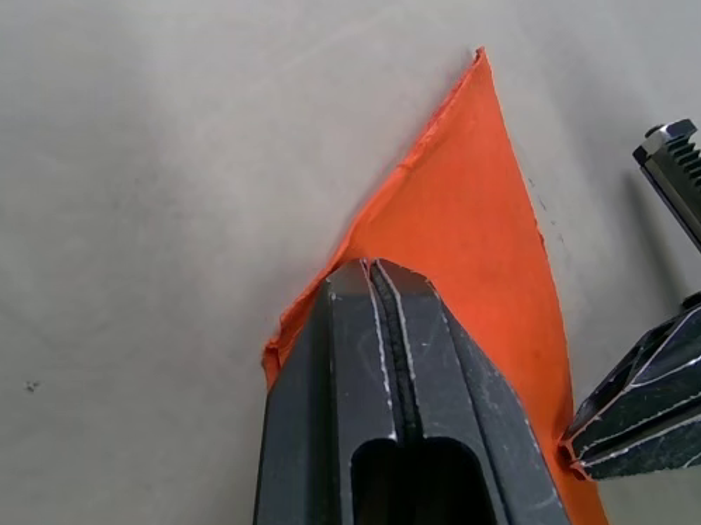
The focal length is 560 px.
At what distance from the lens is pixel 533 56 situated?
169mm

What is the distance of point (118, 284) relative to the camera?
0.085 meters

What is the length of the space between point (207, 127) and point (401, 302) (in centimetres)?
5.2

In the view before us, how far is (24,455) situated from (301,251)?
54 mm

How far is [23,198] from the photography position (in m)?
0.081

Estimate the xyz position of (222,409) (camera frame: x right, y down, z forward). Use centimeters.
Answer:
(-2.0, 2.3, 8.8)

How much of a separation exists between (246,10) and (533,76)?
0.304ft

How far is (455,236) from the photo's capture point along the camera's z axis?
0.118 meters

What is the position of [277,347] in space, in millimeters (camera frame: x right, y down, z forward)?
(-13, 15, 96)

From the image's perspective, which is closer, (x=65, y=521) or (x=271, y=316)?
(x=65, y=521)

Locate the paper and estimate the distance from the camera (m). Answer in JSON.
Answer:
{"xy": [481, 219], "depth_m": 0.124}

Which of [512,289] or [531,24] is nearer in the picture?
[512,289]

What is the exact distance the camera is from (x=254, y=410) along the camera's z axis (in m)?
0.091

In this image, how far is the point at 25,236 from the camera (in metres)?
0.080

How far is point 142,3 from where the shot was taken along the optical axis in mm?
101

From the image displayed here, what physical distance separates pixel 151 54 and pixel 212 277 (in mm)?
44

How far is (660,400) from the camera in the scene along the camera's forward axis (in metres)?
0.117

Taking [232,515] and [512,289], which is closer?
[232,515]
